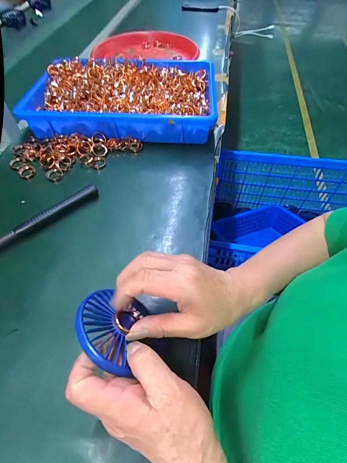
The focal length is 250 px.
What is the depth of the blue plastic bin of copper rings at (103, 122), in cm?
53.3
